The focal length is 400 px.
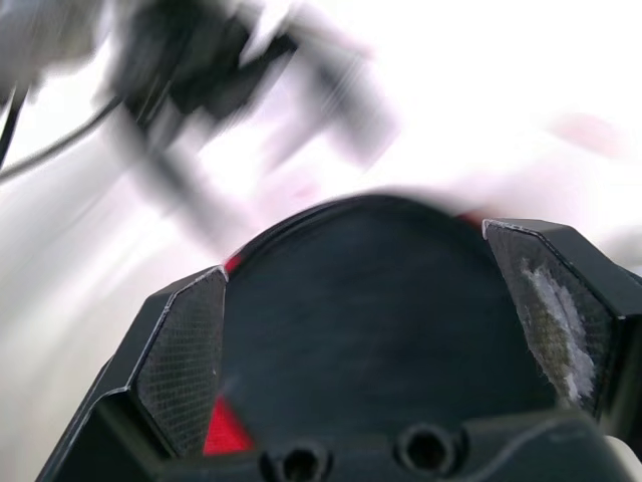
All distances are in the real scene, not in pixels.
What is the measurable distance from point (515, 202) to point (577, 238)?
16.6 centimetres

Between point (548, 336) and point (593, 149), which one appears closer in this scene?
point (548, 336)

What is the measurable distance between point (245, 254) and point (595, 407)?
0.18 m

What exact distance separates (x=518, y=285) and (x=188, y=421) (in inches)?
2.87

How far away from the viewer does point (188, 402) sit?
7.2cm

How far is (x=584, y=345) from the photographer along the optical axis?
0.07 metres

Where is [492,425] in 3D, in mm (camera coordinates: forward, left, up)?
(49, -22, -23)

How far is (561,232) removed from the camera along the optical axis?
0.07 metres

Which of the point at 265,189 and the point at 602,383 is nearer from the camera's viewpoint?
the point at 602,383

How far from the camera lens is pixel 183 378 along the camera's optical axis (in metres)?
0.07

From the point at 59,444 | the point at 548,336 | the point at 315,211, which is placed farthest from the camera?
the point at 315,211

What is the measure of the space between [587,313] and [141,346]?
72 mm

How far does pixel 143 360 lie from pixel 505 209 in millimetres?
210

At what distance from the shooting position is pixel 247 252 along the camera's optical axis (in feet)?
0.72

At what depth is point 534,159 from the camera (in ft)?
0.78

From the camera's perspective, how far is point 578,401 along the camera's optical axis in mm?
68

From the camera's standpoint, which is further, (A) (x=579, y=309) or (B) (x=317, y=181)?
(B) (x=317, y=181)

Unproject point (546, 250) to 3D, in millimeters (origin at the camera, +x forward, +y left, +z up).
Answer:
(72, -42, -2)

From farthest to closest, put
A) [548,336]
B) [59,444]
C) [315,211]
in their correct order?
1. [315,211]
2. [548,336]
3. [59,444]

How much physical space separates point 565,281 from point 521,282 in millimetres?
18

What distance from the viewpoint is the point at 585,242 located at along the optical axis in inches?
2.77

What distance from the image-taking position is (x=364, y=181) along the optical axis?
245 mm

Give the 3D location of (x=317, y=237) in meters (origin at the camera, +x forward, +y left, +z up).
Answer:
(0.217, -0.001, 0.002)
